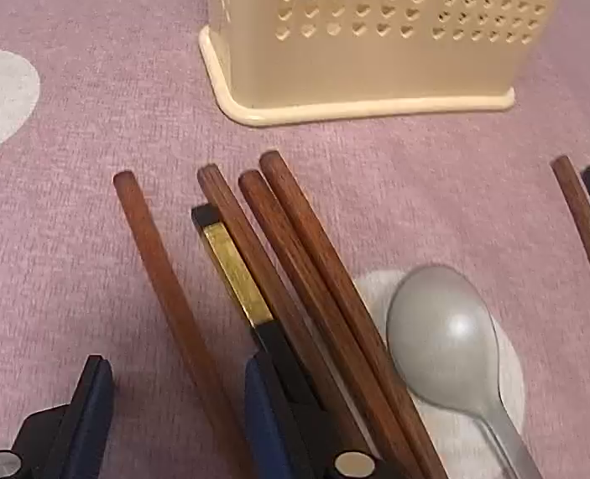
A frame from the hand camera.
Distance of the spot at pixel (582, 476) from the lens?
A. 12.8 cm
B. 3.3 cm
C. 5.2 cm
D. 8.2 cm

A

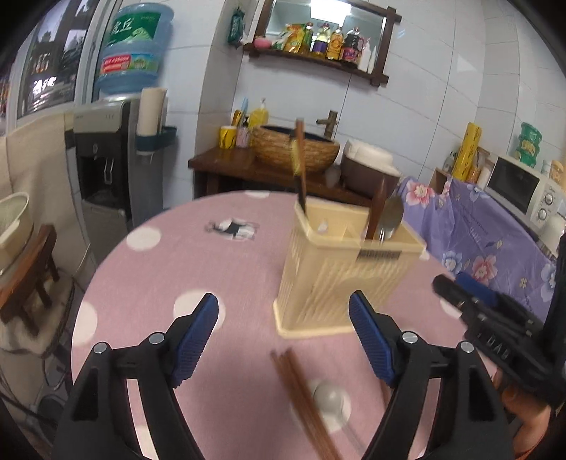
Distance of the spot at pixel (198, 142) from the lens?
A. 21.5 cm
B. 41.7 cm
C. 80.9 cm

C

